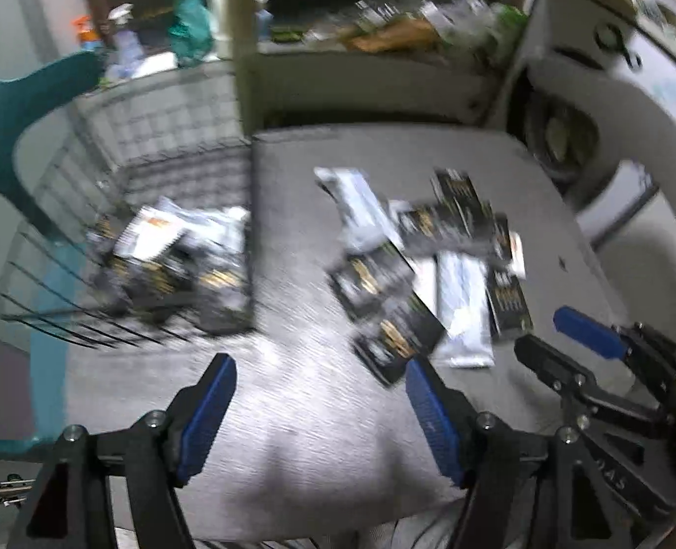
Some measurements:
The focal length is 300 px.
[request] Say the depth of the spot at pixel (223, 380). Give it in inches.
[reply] 3.8 inches
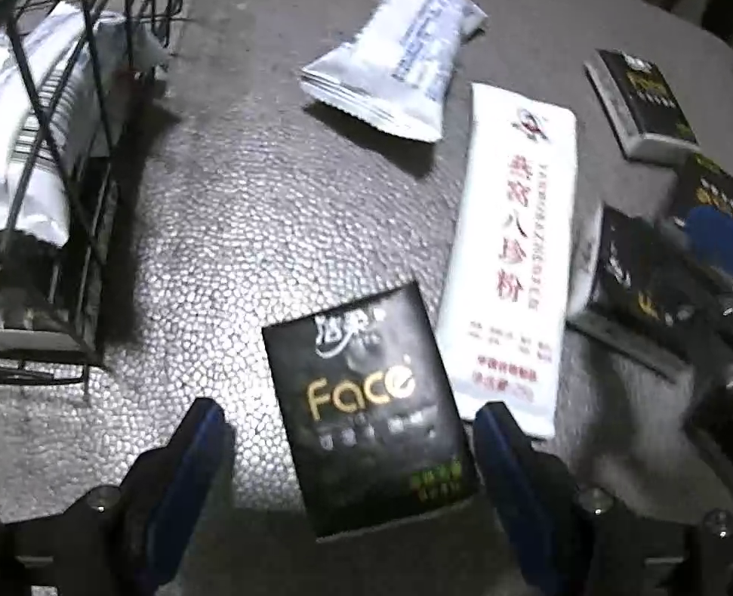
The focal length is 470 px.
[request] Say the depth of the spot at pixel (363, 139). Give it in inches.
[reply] 7.4 inches
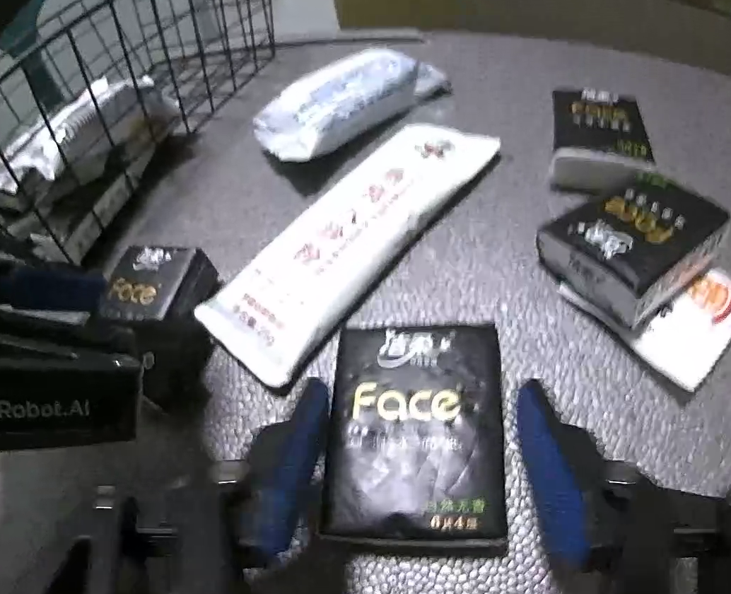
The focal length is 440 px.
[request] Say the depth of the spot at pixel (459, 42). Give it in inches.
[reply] 11.7 inches
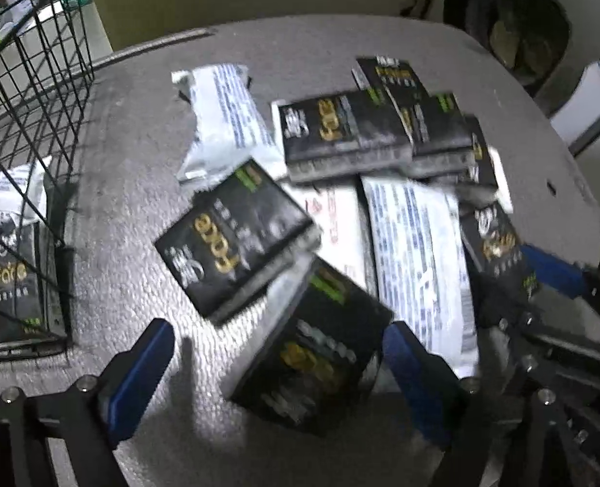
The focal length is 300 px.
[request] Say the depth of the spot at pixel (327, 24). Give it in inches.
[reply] 10.3 inches
